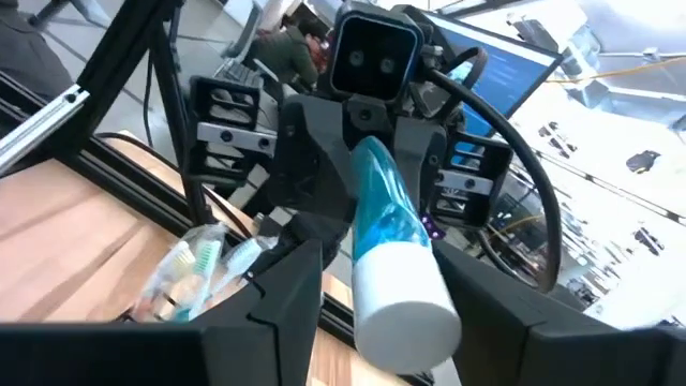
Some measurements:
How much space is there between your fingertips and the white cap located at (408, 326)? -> around 1.5 inches
